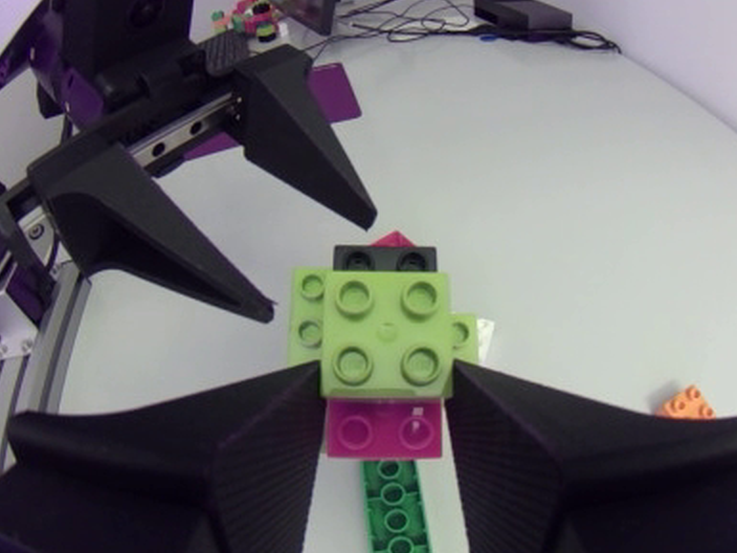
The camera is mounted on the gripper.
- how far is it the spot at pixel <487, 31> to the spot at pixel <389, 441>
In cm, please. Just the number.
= 87.6
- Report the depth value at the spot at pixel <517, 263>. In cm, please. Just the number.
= 34.4
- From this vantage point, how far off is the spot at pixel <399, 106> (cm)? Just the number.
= 56.9
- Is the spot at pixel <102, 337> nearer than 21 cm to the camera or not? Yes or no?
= No.
